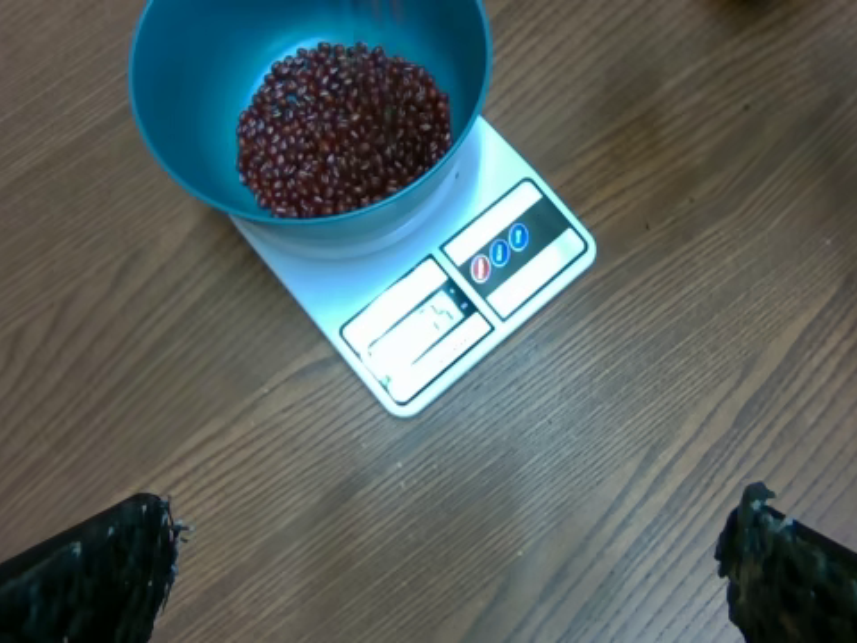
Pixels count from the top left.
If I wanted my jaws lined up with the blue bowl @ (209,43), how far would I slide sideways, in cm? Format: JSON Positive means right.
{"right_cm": -13.1}

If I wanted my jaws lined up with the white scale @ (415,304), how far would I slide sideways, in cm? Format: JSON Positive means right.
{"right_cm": -2.3}

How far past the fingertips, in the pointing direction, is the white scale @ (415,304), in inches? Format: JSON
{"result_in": 8.9}

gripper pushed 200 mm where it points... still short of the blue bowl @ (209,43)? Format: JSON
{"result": true}

